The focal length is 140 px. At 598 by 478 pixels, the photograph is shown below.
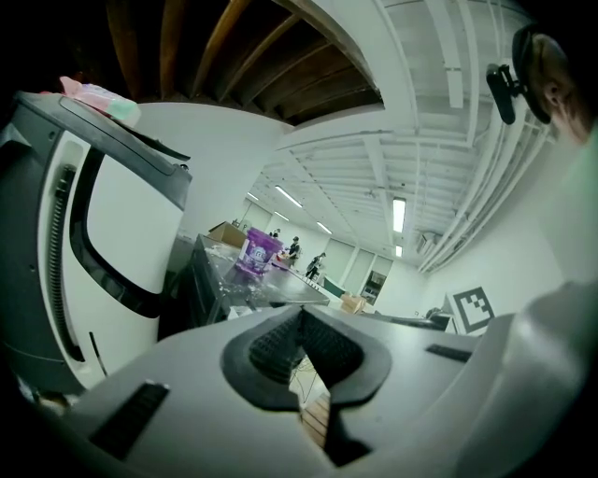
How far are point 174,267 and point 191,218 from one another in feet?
1.955

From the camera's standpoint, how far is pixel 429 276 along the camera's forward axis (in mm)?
3214

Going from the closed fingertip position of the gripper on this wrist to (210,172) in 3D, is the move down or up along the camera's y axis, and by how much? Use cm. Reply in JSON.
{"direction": "up", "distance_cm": 74.5}

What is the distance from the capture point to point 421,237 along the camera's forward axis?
2.528 meters

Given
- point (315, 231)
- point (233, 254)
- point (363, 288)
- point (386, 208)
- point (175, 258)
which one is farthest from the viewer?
point (315, 231)

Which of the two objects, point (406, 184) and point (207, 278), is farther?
point (406, 184)

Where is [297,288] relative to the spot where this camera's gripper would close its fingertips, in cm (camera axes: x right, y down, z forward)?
(-1.8, 18.6, 52.2)

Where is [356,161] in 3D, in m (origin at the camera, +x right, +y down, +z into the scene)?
(0.882, -1.192, 1.956)

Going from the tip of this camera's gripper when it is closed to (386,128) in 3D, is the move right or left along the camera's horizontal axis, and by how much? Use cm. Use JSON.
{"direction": "right", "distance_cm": 80.3}

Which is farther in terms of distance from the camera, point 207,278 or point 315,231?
point 315,231

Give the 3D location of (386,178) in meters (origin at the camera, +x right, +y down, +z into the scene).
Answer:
(1.315, -0.894, 1.862)

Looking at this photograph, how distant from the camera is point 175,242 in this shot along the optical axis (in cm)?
89.6

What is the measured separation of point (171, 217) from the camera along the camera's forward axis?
0.991ft

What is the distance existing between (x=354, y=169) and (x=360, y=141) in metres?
0.614

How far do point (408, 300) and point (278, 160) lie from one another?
5110mm

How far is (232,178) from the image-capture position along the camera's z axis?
1480 mm

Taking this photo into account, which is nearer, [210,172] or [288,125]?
[210,172]

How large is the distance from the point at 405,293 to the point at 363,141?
417.2 centimetres

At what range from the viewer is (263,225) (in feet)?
17.382

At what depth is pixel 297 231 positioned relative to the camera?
5.387 m

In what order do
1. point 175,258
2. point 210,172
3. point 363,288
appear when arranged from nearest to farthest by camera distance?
point 175,258 < point 210,172 < point 363,288

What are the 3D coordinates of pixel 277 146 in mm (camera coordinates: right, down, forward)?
(-308, -1243, 1711)

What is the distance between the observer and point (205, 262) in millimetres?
425

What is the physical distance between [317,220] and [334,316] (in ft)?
15.972

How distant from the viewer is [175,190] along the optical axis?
0.290m

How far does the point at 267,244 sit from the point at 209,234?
90.3cm

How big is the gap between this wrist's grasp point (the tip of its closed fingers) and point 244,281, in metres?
0.368
